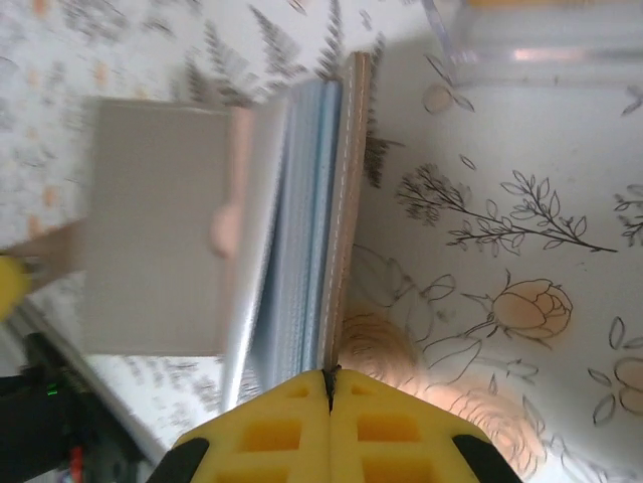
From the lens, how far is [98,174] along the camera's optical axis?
15.9 cm

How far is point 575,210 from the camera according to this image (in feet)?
0.316

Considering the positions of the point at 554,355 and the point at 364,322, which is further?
the point at 364,322

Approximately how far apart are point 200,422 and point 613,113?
215mm

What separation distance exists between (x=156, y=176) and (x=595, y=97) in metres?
0.148

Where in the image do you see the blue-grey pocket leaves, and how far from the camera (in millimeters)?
(296, 243), 115 millimeters

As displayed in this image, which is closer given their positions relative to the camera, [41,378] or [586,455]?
[586,455]

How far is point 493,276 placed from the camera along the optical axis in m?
0.109

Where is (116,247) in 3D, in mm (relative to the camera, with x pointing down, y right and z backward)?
(2, -84, -158)

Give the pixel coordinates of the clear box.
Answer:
[522, 45]

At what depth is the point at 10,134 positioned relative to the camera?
38.5cm

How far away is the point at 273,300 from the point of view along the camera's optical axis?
0.402 ft

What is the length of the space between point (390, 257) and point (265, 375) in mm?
56

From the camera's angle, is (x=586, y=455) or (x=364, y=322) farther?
(x=364, y=322)

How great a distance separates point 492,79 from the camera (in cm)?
10.6

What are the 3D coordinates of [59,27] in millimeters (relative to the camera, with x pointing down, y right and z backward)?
(-160, -199, -291)

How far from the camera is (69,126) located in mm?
290

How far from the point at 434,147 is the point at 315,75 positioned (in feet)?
0.182

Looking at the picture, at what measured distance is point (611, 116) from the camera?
0.091 metres
